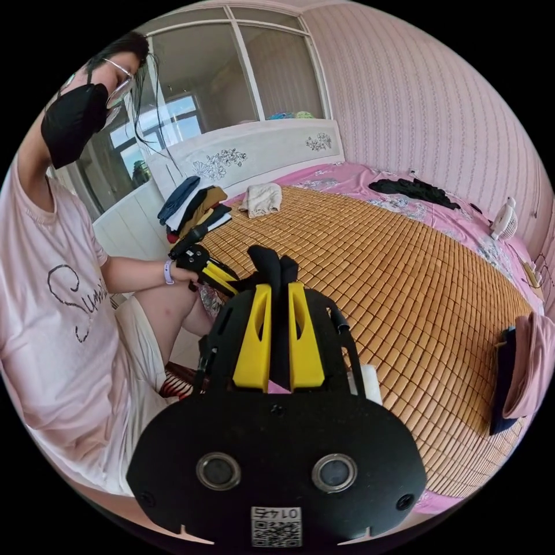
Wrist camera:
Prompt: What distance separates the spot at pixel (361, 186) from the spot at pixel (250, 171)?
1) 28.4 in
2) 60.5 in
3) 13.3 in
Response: 1)

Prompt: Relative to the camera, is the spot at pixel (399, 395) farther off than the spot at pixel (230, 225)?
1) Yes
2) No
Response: 2)

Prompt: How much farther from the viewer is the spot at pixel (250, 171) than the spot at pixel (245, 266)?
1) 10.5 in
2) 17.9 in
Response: 2)

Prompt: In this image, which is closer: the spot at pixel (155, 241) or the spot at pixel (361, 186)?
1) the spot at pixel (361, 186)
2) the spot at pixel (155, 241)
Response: 1)

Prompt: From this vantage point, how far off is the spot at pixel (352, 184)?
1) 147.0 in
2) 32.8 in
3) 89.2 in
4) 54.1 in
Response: 2)

